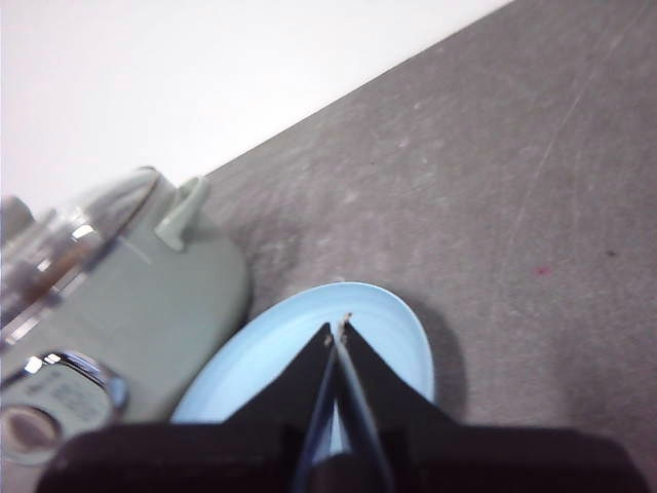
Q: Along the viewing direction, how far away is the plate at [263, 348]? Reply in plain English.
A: Estimated at 36.0 cm.
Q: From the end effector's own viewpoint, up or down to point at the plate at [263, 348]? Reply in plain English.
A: Head down to aim at the plate at [263, 348].
